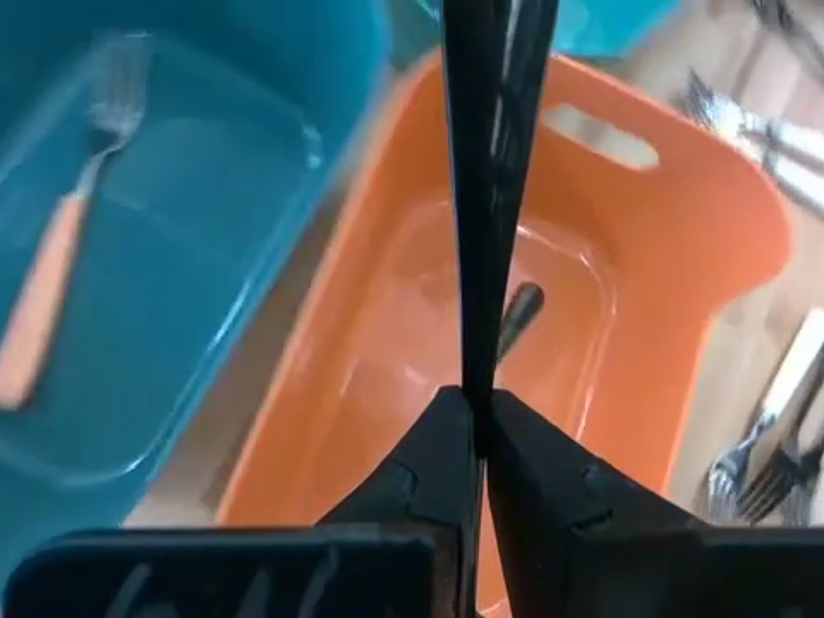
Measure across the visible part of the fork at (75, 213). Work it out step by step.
Actual size ≈ 20.8 cm
Edge pixels: (6, 409), (138, 35)
Size in the image = sqrt((138 - 6)^2 + (409 - 35)^2) = 397 px
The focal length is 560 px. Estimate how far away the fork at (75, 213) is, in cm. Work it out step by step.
Distance from the camera = focal length * actual size / size in the image = 560 * 20.8 / 397 = 29.3 cm
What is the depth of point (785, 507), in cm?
35.0
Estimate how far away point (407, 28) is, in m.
0.276
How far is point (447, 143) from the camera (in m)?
0.292
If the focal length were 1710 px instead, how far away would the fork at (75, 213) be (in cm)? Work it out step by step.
Distance from the camera = focal length * actual size / size in the image = 1710 * 20.8 / 397 = 89.6 cm
